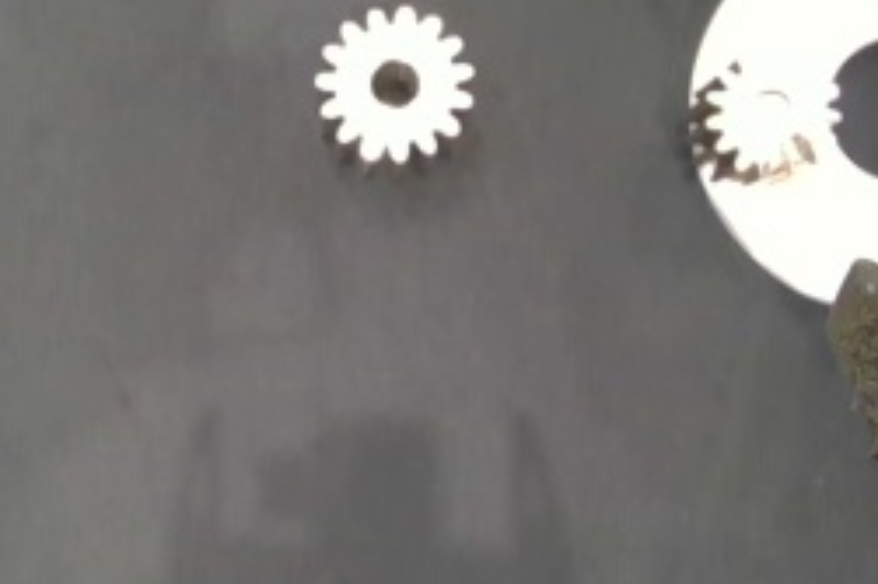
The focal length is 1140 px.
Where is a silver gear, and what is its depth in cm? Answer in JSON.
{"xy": [397, 78], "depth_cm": 39.1}
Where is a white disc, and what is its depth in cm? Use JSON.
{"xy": [827, 1], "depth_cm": 39.2}
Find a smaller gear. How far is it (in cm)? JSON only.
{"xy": [764, 117], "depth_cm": 36.2}
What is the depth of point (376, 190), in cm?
39.3
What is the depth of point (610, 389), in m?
0.39
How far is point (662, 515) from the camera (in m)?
0.39
